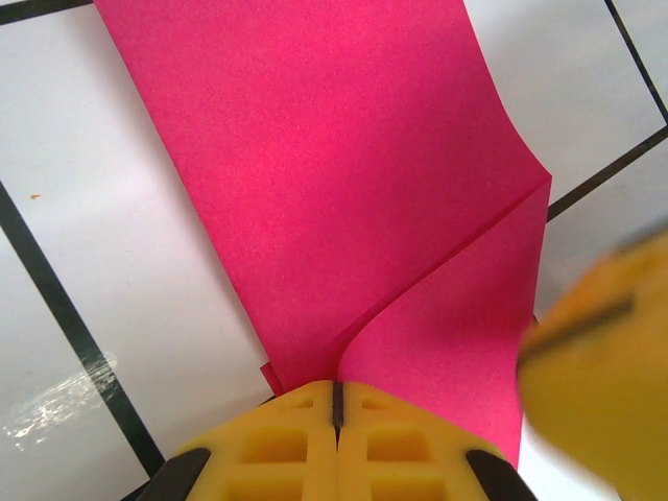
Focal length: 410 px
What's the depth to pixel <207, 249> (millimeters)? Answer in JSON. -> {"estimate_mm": 92}
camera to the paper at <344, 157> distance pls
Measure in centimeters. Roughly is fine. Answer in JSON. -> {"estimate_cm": 10}
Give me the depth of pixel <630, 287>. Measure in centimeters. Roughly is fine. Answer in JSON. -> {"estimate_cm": 7}
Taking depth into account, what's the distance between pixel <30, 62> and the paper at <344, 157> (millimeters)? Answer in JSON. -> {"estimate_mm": 70}
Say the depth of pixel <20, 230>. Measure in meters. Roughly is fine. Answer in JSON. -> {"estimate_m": 0.08}
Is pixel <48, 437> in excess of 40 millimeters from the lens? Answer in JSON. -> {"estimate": true}
